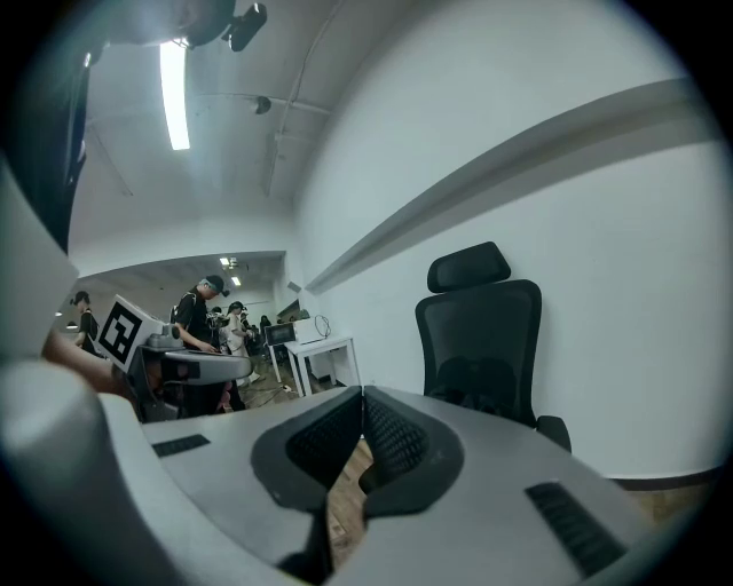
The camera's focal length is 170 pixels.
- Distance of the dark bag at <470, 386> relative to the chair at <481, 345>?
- Close to 16.6 cm.
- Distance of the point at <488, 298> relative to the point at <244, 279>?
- Close to 611.2 cm.
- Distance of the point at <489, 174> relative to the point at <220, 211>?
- Close to 331.3 cm.
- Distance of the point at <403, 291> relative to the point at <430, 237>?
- Close to 35.8 cm.
